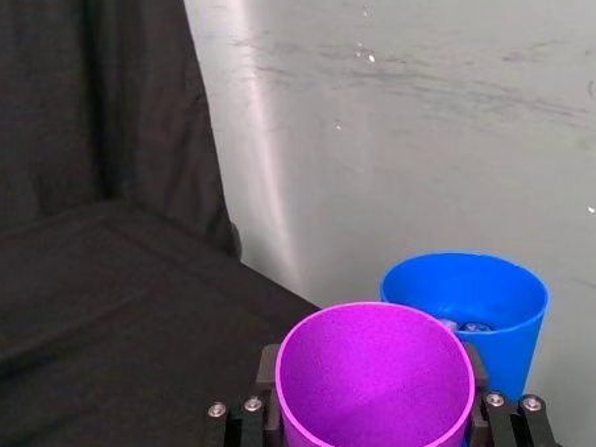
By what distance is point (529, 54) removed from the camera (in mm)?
525

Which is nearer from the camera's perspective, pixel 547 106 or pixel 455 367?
pixel 455 367

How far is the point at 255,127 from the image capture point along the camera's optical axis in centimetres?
103.0

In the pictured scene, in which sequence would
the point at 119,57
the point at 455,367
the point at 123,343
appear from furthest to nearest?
1. the point at 119,57
2. the point at 123,343
3. the point at 455,367

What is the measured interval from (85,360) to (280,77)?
59.1cm

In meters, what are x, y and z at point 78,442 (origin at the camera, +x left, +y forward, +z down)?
(0.160, 0.397, 0.160)

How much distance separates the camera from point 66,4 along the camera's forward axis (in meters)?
0.734

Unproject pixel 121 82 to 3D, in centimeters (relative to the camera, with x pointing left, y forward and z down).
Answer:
(28.2, 84.2, -22.8)

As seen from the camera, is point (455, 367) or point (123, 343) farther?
point (123, 343)

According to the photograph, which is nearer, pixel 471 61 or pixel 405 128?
pixel 471 61

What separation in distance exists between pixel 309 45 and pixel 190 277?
1.405ft

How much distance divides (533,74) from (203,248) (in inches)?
16.93

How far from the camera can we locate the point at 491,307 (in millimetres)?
223

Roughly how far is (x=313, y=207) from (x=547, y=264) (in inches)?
18.21

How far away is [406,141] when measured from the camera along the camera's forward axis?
0.714 meters

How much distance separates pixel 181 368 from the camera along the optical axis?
0.457m

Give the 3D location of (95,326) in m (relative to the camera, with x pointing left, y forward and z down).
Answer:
(0.199, 0.530, 0.101)

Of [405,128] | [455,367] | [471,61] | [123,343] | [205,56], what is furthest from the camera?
[205,56]

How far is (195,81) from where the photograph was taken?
2.787ft

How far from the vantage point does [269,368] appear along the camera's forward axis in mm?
156

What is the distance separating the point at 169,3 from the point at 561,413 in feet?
2.690

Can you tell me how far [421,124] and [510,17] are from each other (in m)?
0.188

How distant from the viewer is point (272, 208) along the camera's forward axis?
110.1 cm
